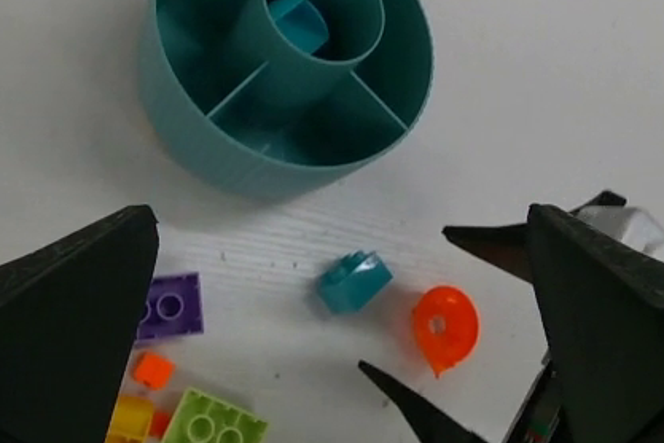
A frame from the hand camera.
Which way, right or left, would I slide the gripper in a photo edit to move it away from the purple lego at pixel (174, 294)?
Right

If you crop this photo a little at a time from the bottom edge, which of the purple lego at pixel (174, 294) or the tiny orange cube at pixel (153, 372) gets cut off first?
The tiny orange cube

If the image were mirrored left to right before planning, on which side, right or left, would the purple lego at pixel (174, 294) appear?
Right

